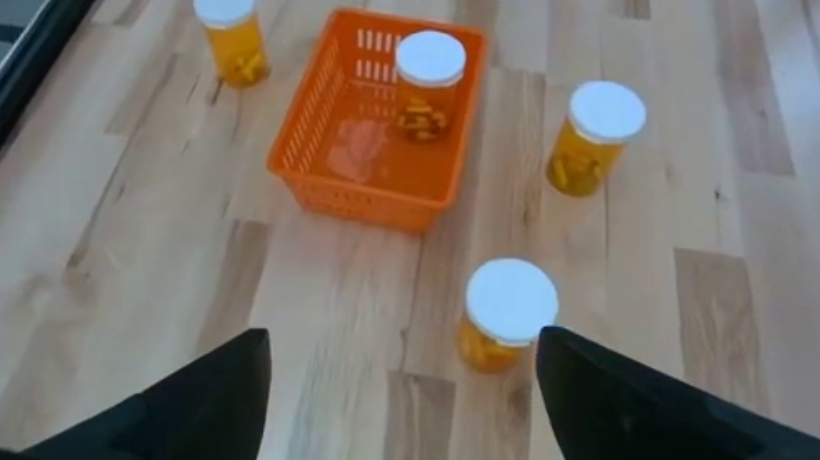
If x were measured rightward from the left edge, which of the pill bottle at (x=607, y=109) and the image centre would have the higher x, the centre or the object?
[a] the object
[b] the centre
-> [a] the object
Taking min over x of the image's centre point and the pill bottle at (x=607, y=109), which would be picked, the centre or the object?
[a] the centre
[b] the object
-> [a] the centre
